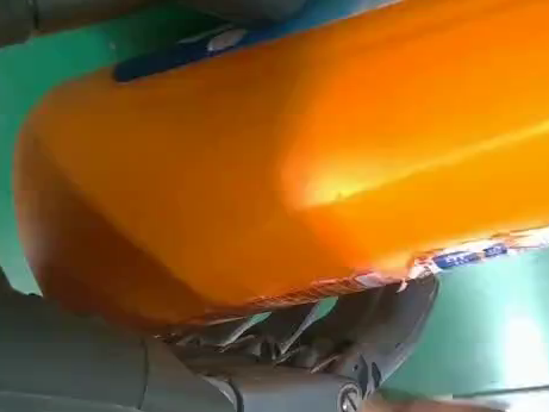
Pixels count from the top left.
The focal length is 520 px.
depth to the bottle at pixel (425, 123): 87 millimeters
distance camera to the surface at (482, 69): 84 millimeters
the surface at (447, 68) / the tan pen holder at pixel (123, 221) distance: not in the image
